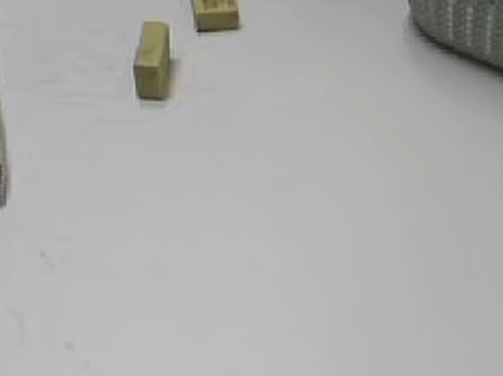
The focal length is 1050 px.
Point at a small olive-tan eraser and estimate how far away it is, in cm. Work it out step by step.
Position in the image: (151, 61)
Endpoints: (151, 22), (151, 99)
Size in pixels = 99 − 22 = 77 px
True size ≈ 3.6 cm
Depth = focal length × true size ÷ size in pixels = 1050 × 3.6 ÷ 77 = 49.1 cm
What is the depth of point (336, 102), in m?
0.494
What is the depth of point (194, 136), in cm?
47.6
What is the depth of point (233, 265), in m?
0.429
